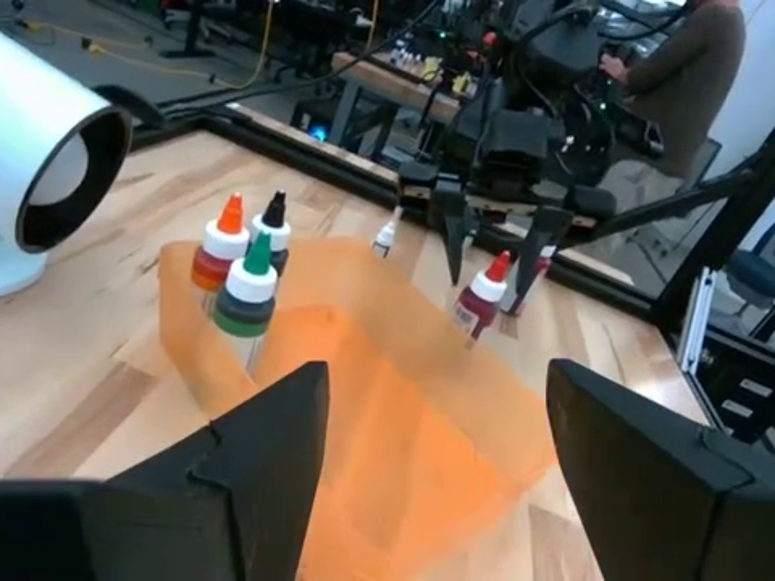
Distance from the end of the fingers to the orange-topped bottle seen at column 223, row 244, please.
~0.259 m
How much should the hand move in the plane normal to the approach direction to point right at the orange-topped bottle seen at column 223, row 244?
left 0.120 m, then down 0.027 m
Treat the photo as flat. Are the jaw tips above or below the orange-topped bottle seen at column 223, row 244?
below
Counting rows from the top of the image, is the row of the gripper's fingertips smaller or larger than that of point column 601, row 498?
smaller
